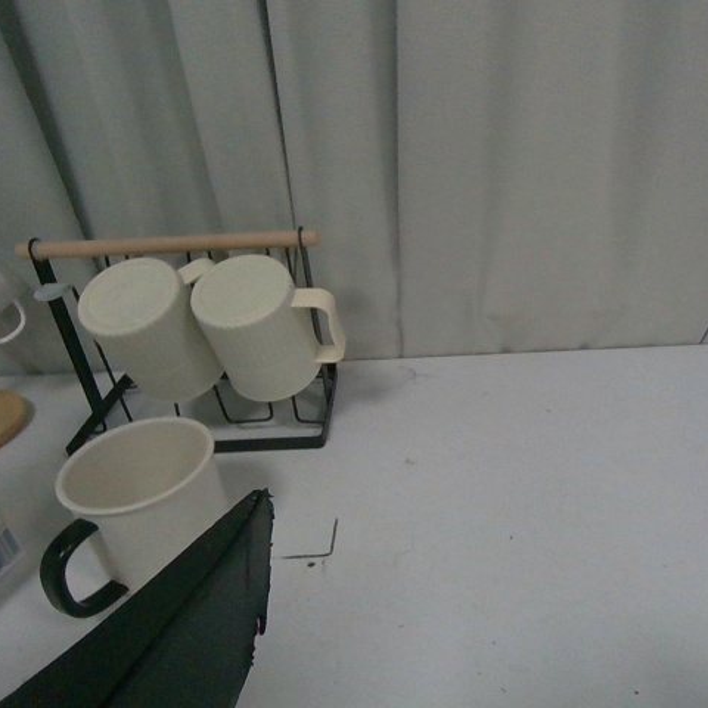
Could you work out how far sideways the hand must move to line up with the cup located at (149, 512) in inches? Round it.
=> left: 7 in
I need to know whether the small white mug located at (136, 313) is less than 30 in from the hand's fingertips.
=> yes
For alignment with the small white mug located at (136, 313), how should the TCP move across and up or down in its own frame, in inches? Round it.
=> left: 9 in, down: 4 in
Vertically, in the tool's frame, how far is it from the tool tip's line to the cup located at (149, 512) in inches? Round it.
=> down: 7 in
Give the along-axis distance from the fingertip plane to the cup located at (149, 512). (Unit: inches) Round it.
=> 7 in
